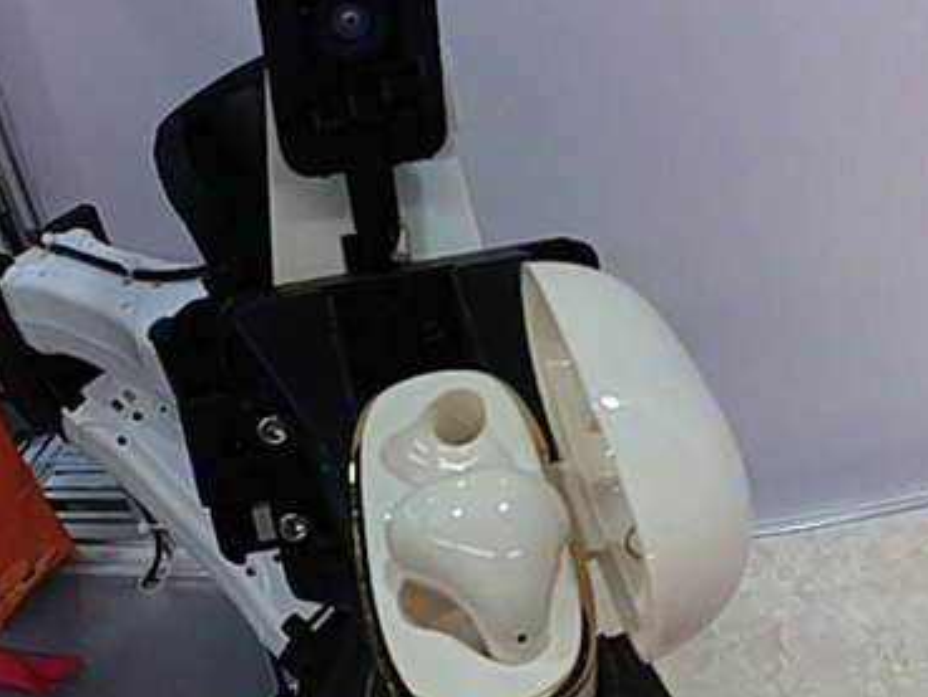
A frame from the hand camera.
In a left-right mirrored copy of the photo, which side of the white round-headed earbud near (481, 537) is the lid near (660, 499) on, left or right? left
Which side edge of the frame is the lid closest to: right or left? right
